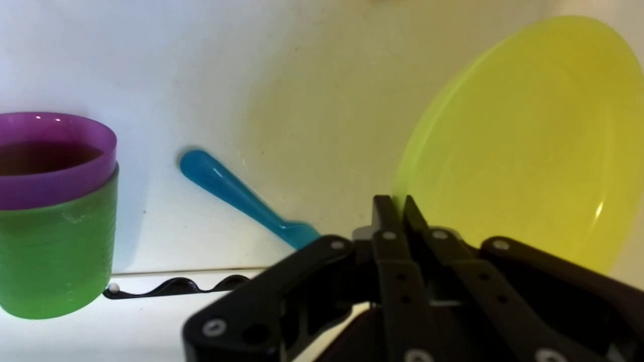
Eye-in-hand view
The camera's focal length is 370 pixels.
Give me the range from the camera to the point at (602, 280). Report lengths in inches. Roughly 4.0 inches.
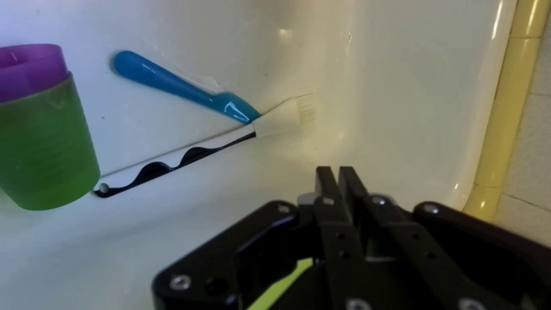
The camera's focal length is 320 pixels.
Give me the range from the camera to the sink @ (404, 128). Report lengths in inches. Roughly 14.5 inches.
